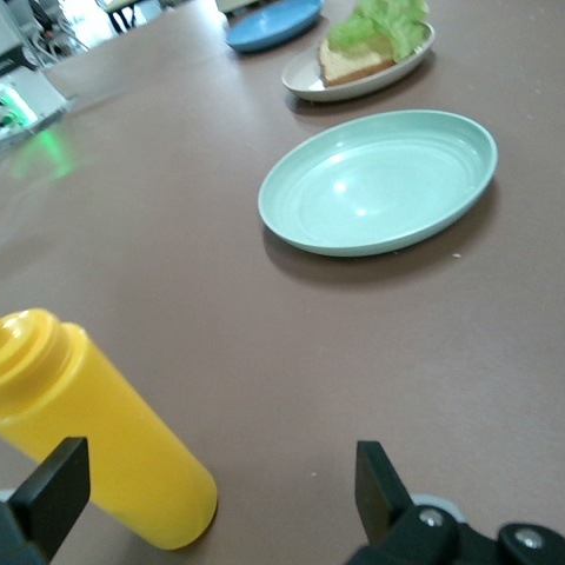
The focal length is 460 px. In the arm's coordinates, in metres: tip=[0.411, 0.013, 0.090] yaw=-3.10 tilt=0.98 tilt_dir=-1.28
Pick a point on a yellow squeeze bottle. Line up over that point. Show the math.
Yellow squeeze bottle: pixel (40, 383)
Going straight down, the gripper lands at: (304, 538)
Gap right in the picture ≈ -0.050 m
Gap up in the picture ≈ 0.013 m
Picture right, in the arm's axes = (cos(yaw), sin(yaw)) = (cos(-3.10), sin(-3.10)) = (-0.999, -0.042)
Picture up, in the arm's axes = (-sin(yaw), cos(yaw)) = (0.042, -0.999)
Move = gap right × picture right + gap up × picture up = -0.050 × (-0.999, -0.042) + 0.013 × (0.042, -0.999) = (0.050, -0.011) m
Goal = tip + move = (0.411, 0.013) + (0.050, -0.011) = (0.461, 0.002) m
Length of the move = √(0.050² + (-0.011)²) = 0.051 m
Already lined up (within 0.02 m)? 0.051 ≥ 0.02, so no
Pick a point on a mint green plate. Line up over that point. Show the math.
Mint green plate: pixel (378, 183)
Going straight down, the gripper lands at: (304, 538)
Gap right in the picture ≈ 0.097 m
Gap up in the picture ≈ 0.281 m
Picture right, in the arm's axes = (cos(yaw), sin(yaw)) = (cos(-3.10), sin(-3.10)) = (-0.999, -0.042)
Picture up, in the arm's axes = (-sin(yaw), cos(yaw)) = (0.042, -0.999)
Move = gap right × picture right + gap up × picture up = 0.097 × (-0.999, -0.042) + 0.281 × (0.042, -0.999) = (-0.085, -0.285) m
Goal = tip + move = (0.411, 0.013) + (-0.085, -0.285) = (0.326, -0.272) m
Length of the move = √((-0.085)² + (-0.285)²) = 0.297 m
Already lined up (within 0.02 m)? 0.297 ≥ 0.02, so no
